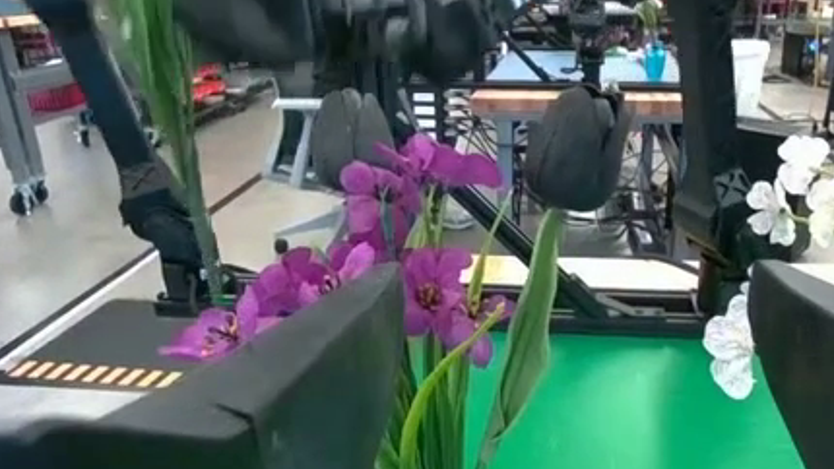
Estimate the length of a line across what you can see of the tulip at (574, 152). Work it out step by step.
Actual span: about 4.4 cm
Opposite edges: (563, 207), (588, 86)
Span in the image = sqrt((588 - 563)^2 + (207 - 86)^2) = 124 px
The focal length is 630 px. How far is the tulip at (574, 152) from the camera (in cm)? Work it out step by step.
Depth = focal length * actual span / span in the image = 630 * 4.4 / 124 = 22.4 cm
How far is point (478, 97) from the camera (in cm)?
194.5
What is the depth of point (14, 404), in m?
1.863
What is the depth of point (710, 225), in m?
0.582
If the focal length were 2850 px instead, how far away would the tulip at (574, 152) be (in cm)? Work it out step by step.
Depth = focal length * actual span / span in the image = 2850 * 4.4 / 124 = 101.1 cm
